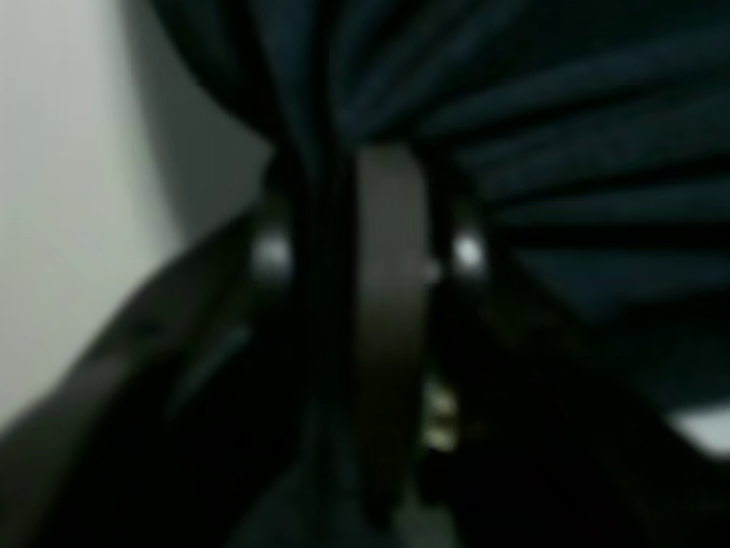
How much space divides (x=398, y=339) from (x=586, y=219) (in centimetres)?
6.9

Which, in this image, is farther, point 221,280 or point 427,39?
point 427,39

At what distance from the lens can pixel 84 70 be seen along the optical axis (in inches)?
5.78

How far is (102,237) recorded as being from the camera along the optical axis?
15.2 centimetres

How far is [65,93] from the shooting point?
0.147 metres

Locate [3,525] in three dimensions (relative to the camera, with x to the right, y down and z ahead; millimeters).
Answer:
(-27, 18, 61)

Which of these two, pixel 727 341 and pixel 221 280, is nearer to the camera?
pixel 221 280

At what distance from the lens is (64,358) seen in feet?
0.507

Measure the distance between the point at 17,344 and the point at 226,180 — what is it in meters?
0.049

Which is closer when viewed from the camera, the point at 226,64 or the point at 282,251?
the point at 282,251

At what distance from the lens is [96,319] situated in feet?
0.505

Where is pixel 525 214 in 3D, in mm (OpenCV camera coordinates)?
(29, -11, 153)

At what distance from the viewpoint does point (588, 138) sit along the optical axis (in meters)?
0.151

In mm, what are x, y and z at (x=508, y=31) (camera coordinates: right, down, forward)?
(24, -41, 142)

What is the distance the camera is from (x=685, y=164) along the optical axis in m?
0.155

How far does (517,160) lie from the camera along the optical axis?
0.149 meters

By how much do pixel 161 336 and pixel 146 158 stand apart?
73 mm

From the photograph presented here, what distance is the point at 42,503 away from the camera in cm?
6.4

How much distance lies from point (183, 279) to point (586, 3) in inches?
3.61

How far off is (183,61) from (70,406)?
8.7 centimetres
